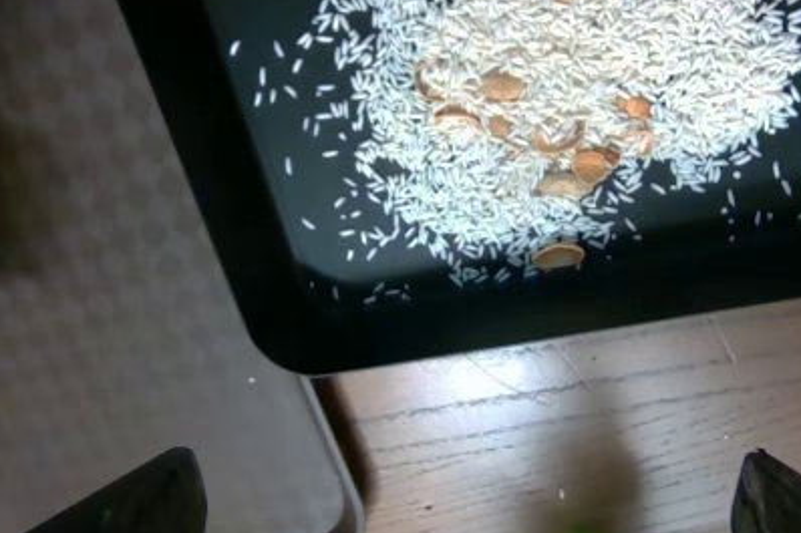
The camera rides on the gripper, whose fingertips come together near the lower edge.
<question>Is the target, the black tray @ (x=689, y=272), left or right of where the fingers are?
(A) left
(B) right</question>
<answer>(B) right</answer>
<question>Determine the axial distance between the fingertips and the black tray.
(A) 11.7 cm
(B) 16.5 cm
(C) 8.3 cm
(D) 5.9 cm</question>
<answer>(B) 16.5 cm</answer>
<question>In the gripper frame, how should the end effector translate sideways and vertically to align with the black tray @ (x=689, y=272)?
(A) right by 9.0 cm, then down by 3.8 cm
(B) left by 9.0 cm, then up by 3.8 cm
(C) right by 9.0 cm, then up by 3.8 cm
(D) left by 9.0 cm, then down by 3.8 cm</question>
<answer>(A) right by 9.0 cm, then down by 3.8 cm</answer>
